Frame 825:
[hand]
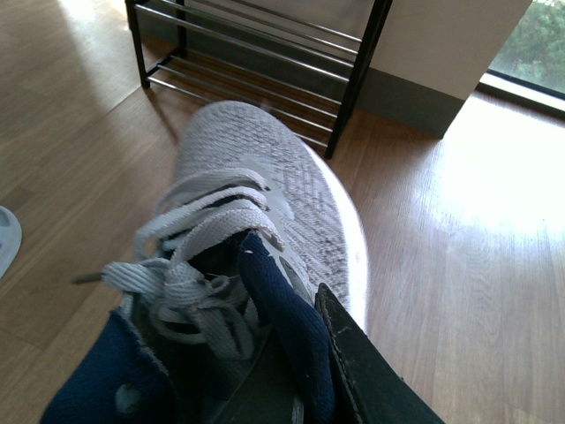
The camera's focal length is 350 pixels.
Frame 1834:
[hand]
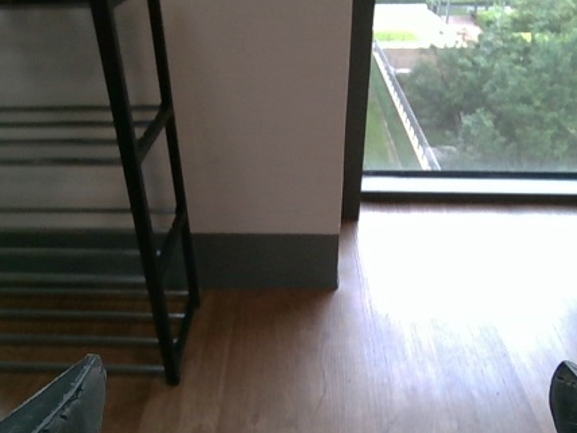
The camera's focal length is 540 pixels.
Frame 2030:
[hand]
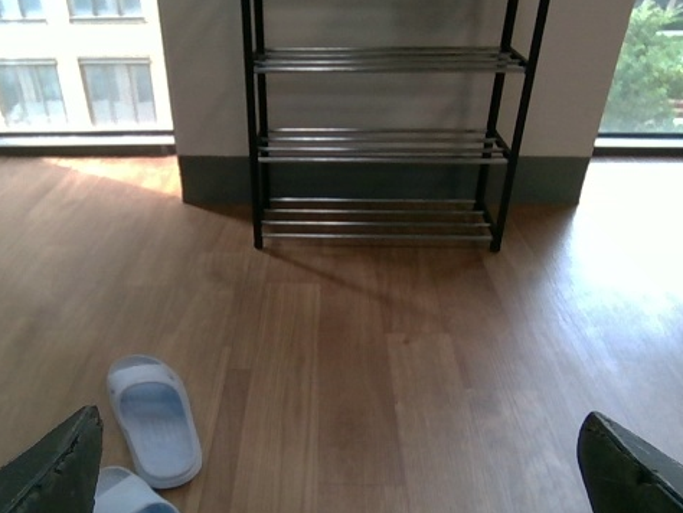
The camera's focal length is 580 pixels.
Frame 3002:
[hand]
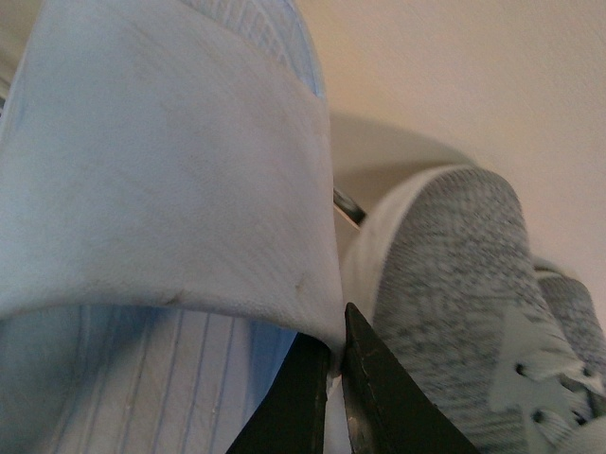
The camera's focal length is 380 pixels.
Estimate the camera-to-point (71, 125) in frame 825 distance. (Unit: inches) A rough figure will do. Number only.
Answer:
31
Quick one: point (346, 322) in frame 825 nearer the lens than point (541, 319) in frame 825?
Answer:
Yep
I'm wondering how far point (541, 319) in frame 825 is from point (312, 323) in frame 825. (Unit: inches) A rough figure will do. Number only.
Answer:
30
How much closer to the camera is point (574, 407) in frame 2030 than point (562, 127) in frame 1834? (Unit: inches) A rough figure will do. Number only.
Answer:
15
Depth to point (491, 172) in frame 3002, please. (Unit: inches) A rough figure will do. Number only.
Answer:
7
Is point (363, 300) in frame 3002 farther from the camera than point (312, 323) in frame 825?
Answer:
Yep
